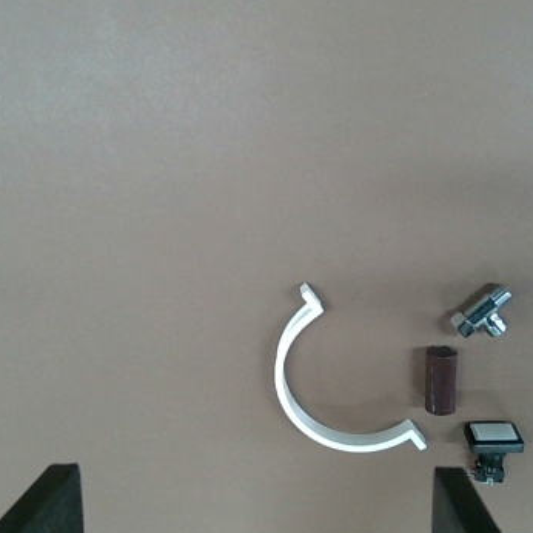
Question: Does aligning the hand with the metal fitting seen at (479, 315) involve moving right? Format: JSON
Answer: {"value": true}

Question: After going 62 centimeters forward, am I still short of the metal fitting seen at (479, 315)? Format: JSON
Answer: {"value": false}

